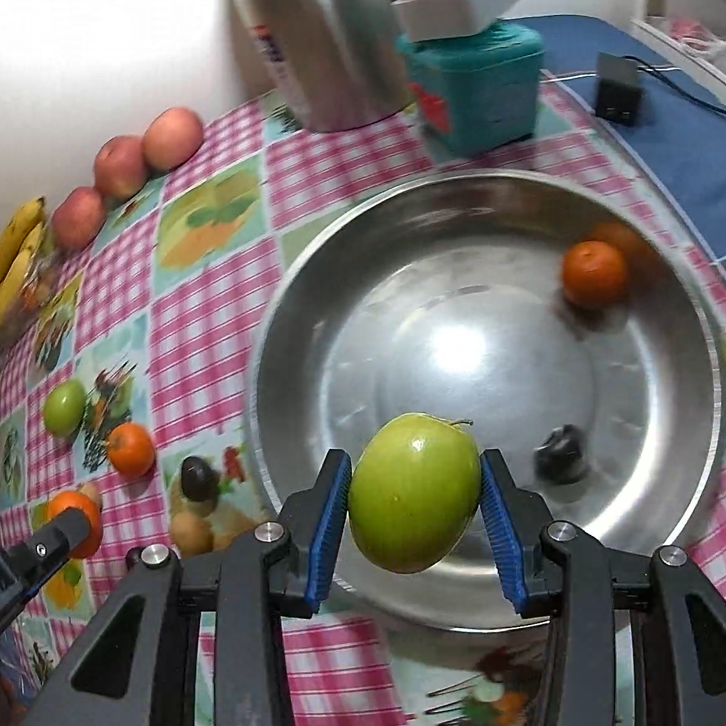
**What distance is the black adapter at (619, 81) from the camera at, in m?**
0.204 m

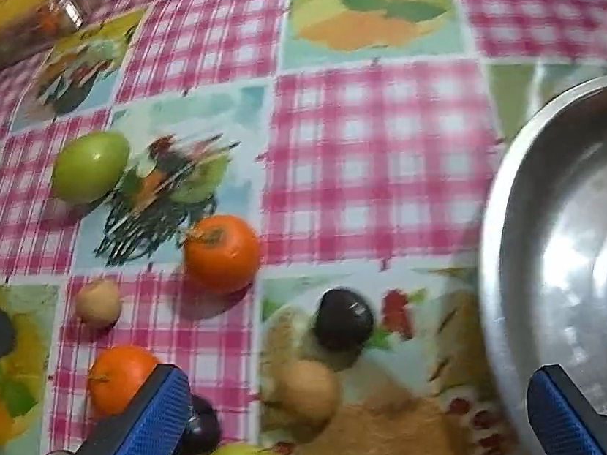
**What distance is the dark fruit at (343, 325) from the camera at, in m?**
0.179 m

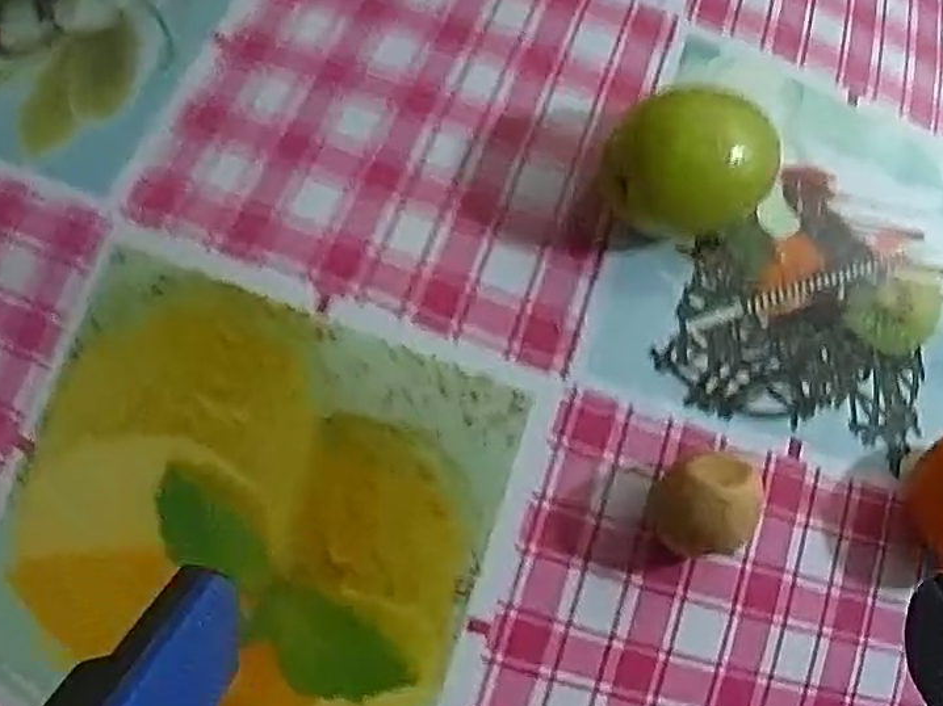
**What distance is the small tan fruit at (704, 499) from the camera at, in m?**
0.172 m

